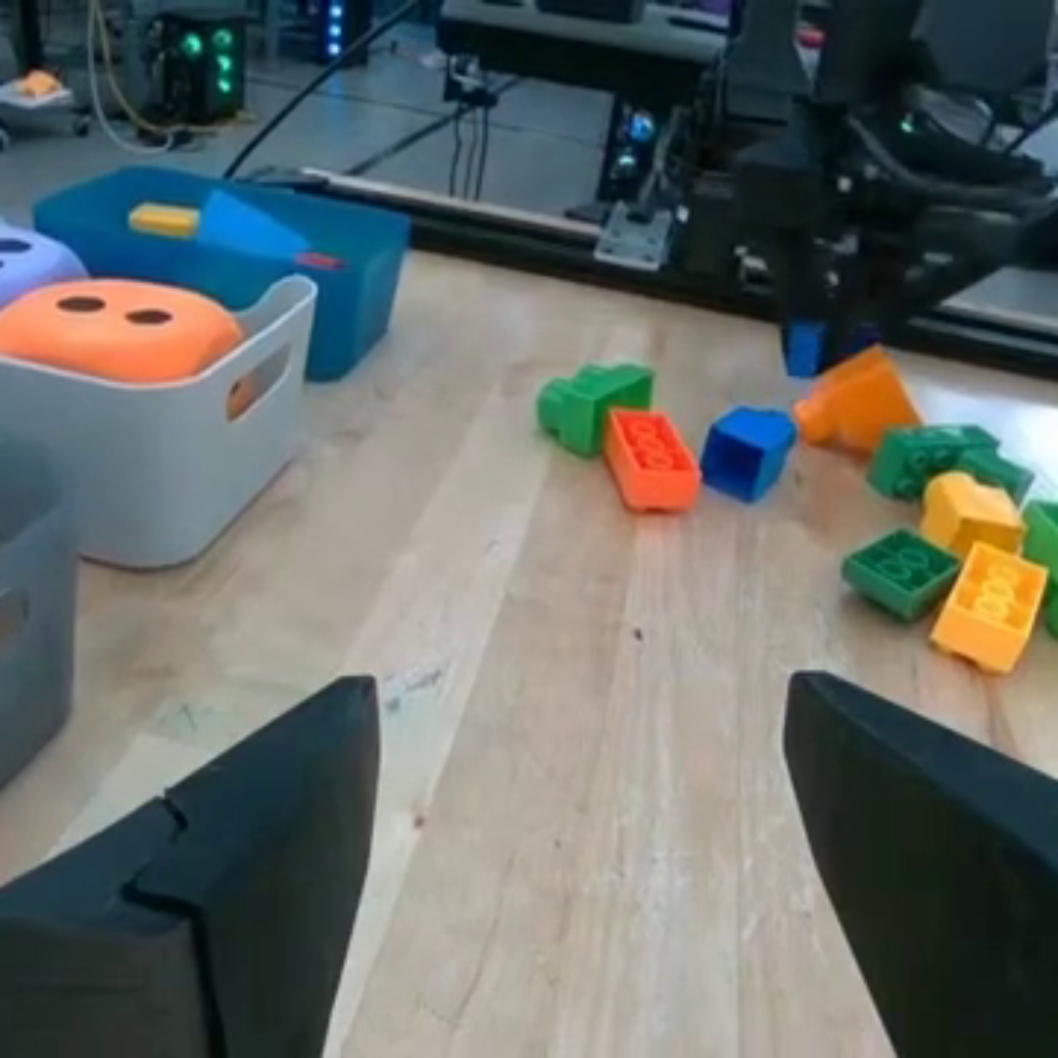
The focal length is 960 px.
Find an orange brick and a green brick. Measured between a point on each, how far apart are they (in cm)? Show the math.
Orange brick: at (988, 618), depth ≈ 38.3 cm
Green brick: at (897, 571), depth ≈ 41.0 cm
Difference across the image ≈ 3.2 cm
Depth difference = 41.0 - 38.3 = 2.7 cm
Distance = √(difference across the image² + depth difference²) = √(3.2² + 2.7²) = 4.2 cm
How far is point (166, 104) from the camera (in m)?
2.941
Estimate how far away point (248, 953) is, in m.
0.065
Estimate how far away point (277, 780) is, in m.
0.076
